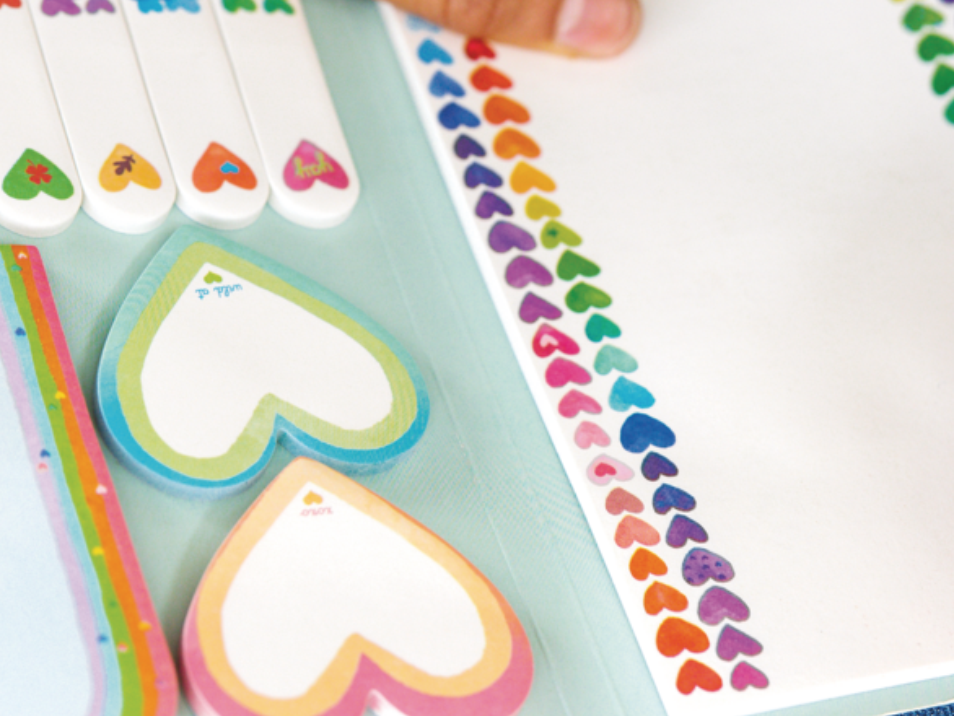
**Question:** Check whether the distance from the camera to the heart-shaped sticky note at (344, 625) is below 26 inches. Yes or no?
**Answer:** Yes.

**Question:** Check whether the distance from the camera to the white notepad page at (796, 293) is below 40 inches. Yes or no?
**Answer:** Yes.

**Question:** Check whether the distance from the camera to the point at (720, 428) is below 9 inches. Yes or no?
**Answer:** No.

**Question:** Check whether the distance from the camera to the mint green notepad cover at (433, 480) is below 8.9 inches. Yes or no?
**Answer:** No.

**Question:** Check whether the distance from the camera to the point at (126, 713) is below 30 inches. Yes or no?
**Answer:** Yes.

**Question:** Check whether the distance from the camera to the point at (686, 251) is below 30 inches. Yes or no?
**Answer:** Yes.

